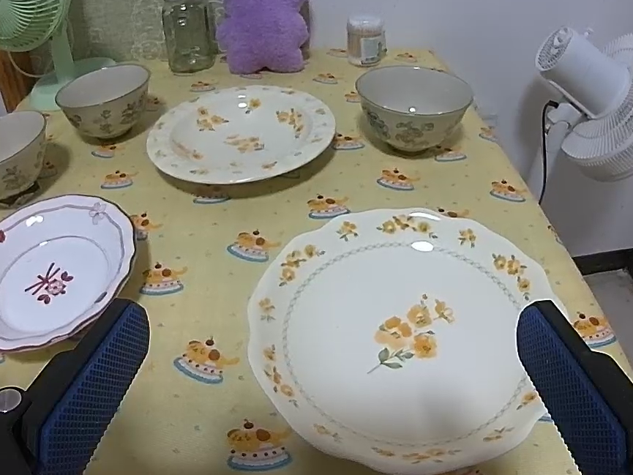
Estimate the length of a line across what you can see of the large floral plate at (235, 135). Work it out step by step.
Physical size: about 20.4 cm
Edge pixels: (149, 157), (331, 113)
Size in the image = sqrt((331 - 149)^2 + (157 - 113)^2) = 187 px
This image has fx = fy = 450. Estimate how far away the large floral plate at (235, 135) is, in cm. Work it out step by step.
Distance = focal length * physical size / size in the image = 450 * 20.4 / 187 = 49.1 cm
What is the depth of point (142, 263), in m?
0.360
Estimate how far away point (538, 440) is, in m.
0.228
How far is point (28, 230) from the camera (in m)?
0.357
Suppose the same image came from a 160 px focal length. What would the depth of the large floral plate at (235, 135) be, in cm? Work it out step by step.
Distance = focal length * physical size / size in the image = 160 * 20.4 / 187 = 17.5 cm
